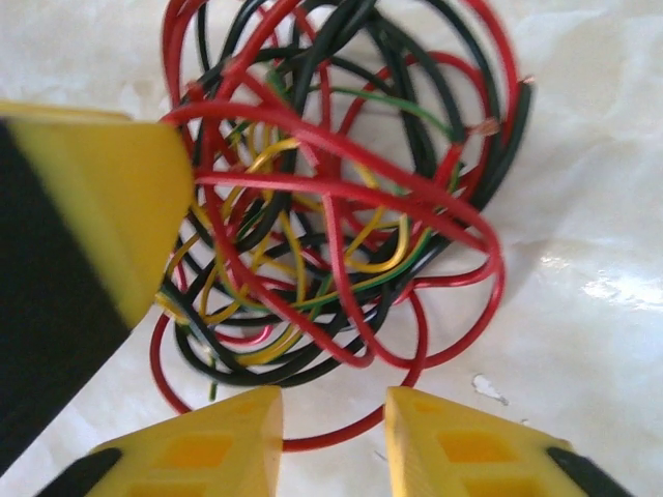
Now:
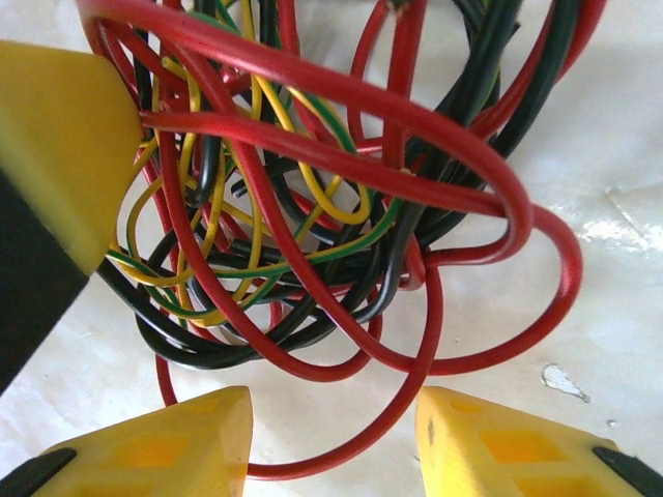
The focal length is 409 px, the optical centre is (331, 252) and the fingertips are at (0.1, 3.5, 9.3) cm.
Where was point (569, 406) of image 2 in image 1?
[493, 408]
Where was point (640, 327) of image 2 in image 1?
[542, 345]
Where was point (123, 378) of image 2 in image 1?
[141, 383]
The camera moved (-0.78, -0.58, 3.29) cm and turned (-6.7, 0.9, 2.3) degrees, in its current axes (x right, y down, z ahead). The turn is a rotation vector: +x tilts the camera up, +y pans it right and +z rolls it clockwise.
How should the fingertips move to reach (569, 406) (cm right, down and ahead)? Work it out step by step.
Same point in image 1: (493, 408)
Lens distortion: small
With the camera's turn undone = (493, 408) rotated by (6.7, -0.9, -2.3) degrees = (485, 348)
Parallax in x = 485 - 569 = -84 px
Pixels from centre = 485 - 331 = 154 px
Depth = (focal length * move right - pixels from centre * move ahead) / parallax = (409 * (-0.78) - 154 * 3.29) / (-84) = (-319.02 - 506.66) / (-84) = -825.68 / (-84) = 9.8 cm
Right of the camera = (x - centre x) * depth / focal length = (569 - 331) * 9.8 / 409 = 5.7 cm
Down from the camera = (y - centre y) * depth / focal length = (406 - 252) * 9.8 / 409 = 3.7 cm
Offset = (right, down, depth) - fingertips = (5.7, 3.7, 9.8) - (0.1, 3.5, 9.3) = (5.6, 0.2, 0.5) cm
Would the fingertips close on that exact spot? no
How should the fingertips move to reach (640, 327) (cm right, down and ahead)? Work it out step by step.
Same point in image 1: (542, 345)
Lens distortion: small
With the camera's turn undone = (542, 345) rotated by (6.7, -0.9, -2.3) degrees = (533, 287)
Parallax in x = 533 - 640 = -107 px
Pixels from centre = 533 - 331 = 202 px
Depth = (focal length * move right - pixels from centre * move ahead) / parallax = (409 * (-0.78) - 202 * 3.29) / (-107) = (-319.02 - 664.58) / (-107) = -983.6 / (-107) = 9.2 cm
Right of the camera = (x - centre x) * depth / focal length = (640 - 331) * 9.2 / 409 = 7.0 cm
Down from the camera = (y - centre y) * depth / focal length = (327 - 252) * 9.2 / 409 = 1.7 cm
Offset = (right, down, depth) - fingertips = (7.0, 1.7, 9.2) - (0.1, 3.5, 9.3) = (6.9, -1.8, -0.1) cm
Would the fingertips close on that exact spot? no
